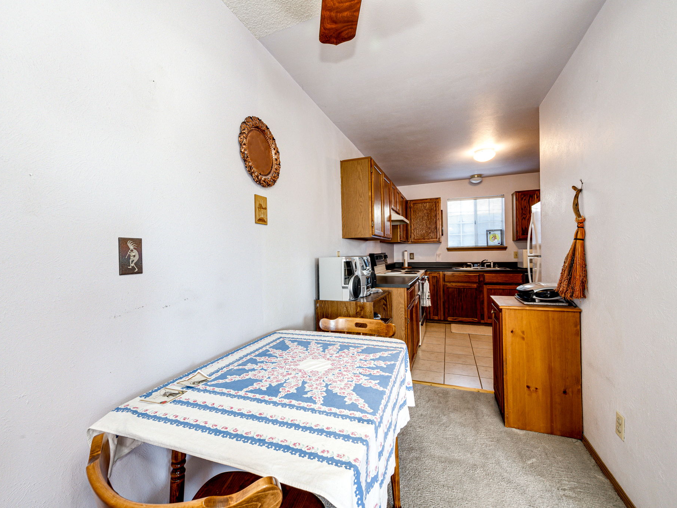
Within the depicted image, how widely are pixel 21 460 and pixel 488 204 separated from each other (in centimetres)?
594

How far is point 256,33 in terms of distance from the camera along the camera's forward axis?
1.72 metres

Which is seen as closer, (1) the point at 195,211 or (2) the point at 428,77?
(1) the point at 195,211

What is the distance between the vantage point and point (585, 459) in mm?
1750

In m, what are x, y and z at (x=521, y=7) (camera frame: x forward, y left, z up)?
(1.61, -1.01, 1.37)

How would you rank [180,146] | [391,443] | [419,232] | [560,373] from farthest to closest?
[419,232], [560,373], [180,146], [391,443]

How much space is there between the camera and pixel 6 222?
71 centimetres

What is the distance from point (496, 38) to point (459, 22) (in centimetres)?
33

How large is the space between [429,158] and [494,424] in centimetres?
328

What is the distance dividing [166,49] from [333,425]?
157cm

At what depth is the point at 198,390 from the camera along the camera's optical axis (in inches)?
38.1

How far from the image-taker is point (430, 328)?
4766 mm

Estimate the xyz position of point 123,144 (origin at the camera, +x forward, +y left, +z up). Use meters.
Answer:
(0.99, 0.78, 0.40)

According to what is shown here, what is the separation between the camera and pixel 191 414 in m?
0.82

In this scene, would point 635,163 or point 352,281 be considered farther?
point 352,281

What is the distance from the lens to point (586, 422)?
1.88m

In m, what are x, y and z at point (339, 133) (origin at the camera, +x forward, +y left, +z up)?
(3.09, 0.01, 1.32)

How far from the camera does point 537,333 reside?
1999 millimetres

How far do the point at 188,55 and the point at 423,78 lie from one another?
5.56 feet

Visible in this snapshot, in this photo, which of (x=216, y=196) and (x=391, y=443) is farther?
(x=216, y=196)

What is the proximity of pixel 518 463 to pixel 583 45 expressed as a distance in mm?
2610

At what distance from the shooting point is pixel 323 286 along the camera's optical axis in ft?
7.90

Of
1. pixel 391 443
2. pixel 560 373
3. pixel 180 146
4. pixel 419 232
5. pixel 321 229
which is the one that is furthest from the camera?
pixel 419 232
